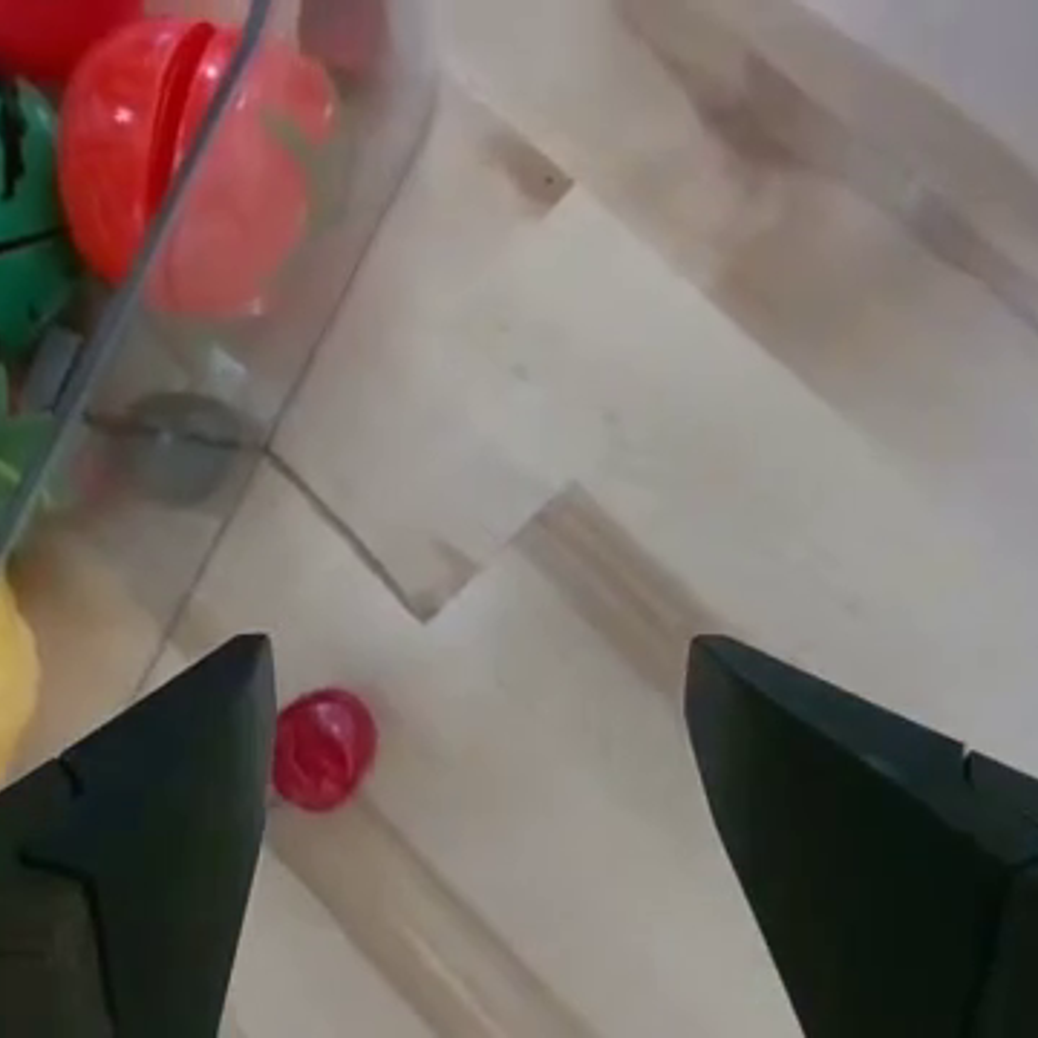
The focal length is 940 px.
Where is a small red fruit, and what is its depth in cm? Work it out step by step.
Pixel: (327, 748)
Endpoints: (324, 690), (324, 811)
Apparent size = 811 − 690 = 121 px
Actual size ≈ 2.3 cm
Distance = focal length × actual size ÷ apparent size = 940 × 2.3 ÷ 121 = 17.9 cm
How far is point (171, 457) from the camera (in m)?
0.21
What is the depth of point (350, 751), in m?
0.18
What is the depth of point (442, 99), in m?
0.20
